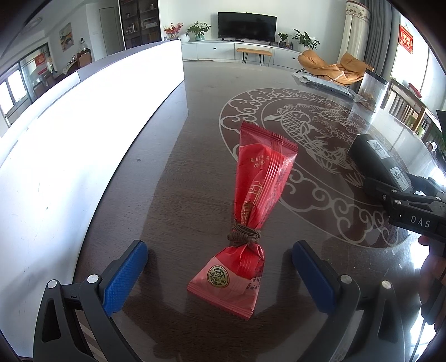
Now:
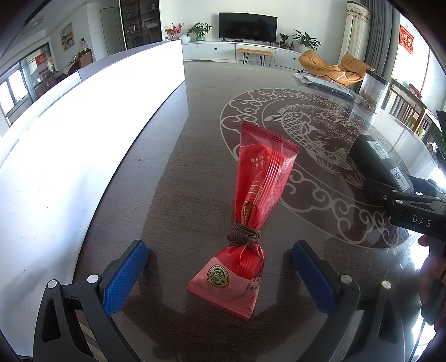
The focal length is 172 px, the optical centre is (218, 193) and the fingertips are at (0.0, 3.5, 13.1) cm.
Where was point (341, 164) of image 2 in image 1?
[340, 163]
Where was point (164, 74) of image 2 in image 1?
[162, 74]
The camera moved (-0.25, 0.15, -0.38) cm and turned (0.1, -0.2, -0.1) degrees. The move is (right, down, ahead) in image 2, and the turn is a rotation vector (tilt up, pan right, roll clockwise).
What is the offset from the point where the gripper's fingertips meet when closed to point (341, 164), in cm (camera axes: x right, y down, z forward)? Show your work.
In image 1: (340, 163)
Lens distortion: too large to triangulate
Depth by eye: about 16.7 cm
Right of the camera: about 14.7 cm
Down from the camera: about -3.5 cm
Offset = (right, down, depth) - fingertips = (14.7, -3.5, 16.7) - (0.0, 3.5, 13.1) = (14.7, -7.0, 3.6) cm
Between the fingers? no
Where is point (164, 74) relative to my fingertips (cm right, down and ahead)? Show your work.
In image 1: (162, 74)
Lens distortion: too large to triangulate
Depth by eye: about 22.2 cm
Right of the camera: about -8.9 cm
Down from the camera: about -19.4 cm
Offset = (right, down, depth) - fingertips = (-8.9, -19.4, 22.2) - (0.0, 3.5, 13.1) = (-8.9, -22.9, 9.1) cm
Between the fingers? no
